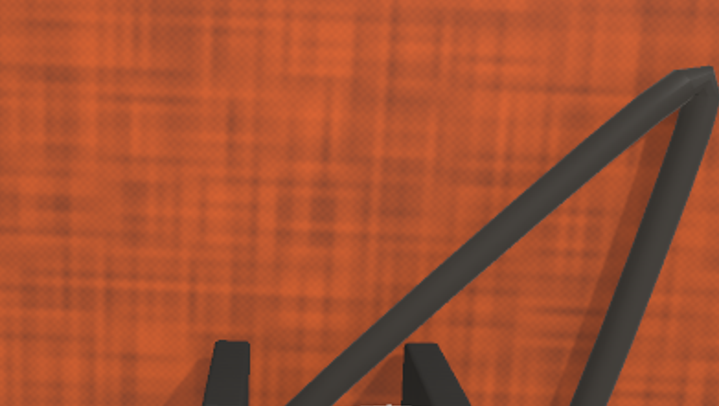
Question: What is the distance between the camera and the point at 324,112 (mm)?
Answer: 124 mm

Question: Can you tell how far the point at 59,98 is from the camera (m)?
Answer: 0.119 m

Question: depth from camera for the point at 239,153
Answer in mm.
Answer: 124 mm

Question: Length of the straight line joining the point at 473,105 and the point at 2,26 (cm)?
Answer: 8.3 cm

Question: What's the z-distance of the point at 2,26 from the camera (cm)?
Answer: 11.6 cm

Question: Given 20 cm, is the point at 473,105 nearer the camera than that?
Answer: yes

